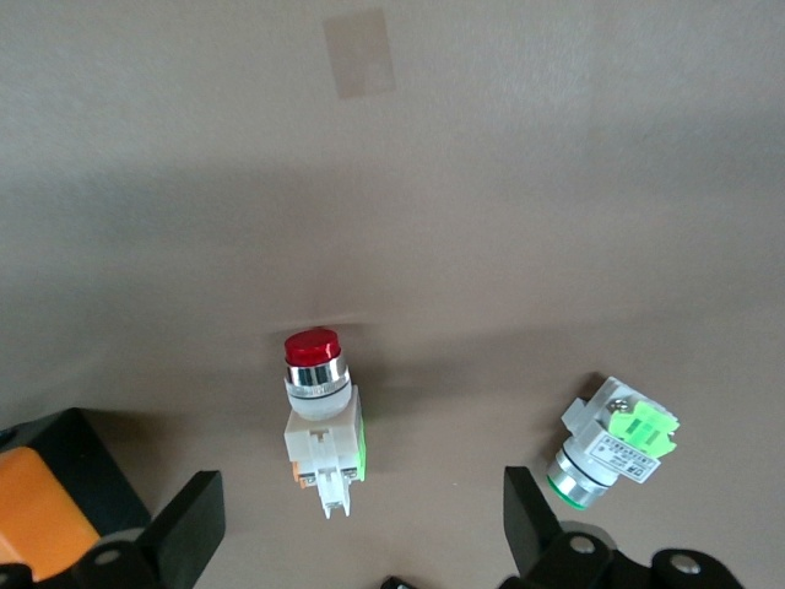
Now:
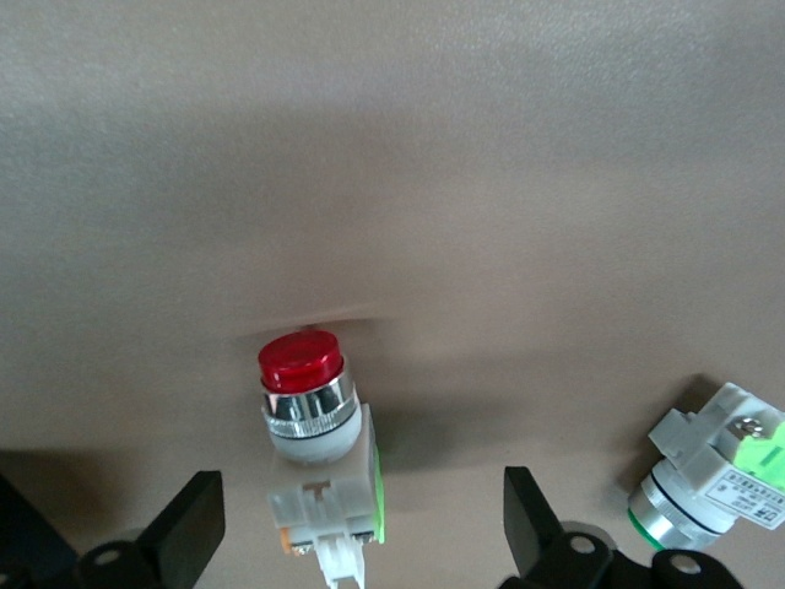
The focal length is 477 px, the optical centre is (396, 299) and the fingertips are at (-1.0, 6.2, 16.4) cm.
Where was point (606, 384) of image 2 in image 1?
[527, 377]
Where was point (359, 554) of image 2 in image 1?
[346, 488]
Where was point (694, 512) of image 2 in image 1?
[588, 470]
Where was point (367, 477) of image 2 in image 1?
[353, 427]
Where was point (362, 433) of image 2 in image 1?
[351, 400]
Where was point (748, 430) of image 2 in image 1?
[618, 407]
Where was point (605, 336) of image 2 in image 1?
[525, 342]
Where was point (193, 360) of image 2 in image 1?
[236, 348]
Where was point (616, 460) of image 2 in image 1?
[538, 436]
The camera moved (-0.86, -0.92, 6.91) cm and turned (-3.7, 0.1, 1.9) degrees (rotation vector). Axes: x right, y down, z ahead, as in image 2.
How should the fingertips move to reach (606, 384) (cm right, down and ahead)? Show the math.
In image 1: (527, 377)
Lens distortion: small
Without the rotation = (527, 377) rotated by (3.7, -0.1, -1.9) degrees = (527, 341)
Disparity in x = 527 - 606 = -79 px
Pixels from centre = 527 - 396 = 131 px
Depth = (focal length * move right - pixels from centre * move ahead) / disparity = (477 * (-0.86) - 131 * 6.91) / (-79) = (-410.22 - 905.21) / (-79) = -1315.43 / (-79) = 16.7 cm
Right of the camera = (x - centre x) * depth / focal length = (606 - 396) * 16.7 / 477 = 7.4 cm
Down from the camera = (y - centre y) * depth / focal length = (384 - 299) * 16.7 / 477 = 3.0 cm
Offset = (right, down, depth) - fingertips = (7.4, 3.0, 16.7) - (-1.0, 6.2, 16.4) = (8.4, -3.2, 0.3) cm
Between the fingers? no
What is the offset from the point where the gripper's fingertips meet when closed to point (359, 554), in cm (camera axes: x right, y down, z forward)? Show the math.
In image 1: (346, 488)
Lens distortion: small
Without the rotation = (346, 488) rotated by (3.7, -0.1, -1.9) degrees = (352, 455)
Disparity in y = 455 - 554 = -99 px
Pixels from centre = 455 - 299 = 156 px
Depth = (focal length * move down - pixels from centre * move ahead) / disparity = (477 * (-0.92) - 156 * 6.91) / (-99) = (-438.84 - 1077.96) / (-99) = -1516.8 / (-99) = 15.3 cm
Right of the camera = (x - centre x) * depth / focal length = (359 - 396) * 15.3 / 477 = -1.2 cm
Down from the camera = (y - centre y) * depth / focal length = (554 - 299) * 15.3 / 477 = 8.2 cm
Offset = (right, down, depth) - fingertips = (-1.2, 8.2, 15.3) - (-1.0, 6.2, 16.4) = (-0.2, 2.0, -1.1) cm
Between the fingers? no
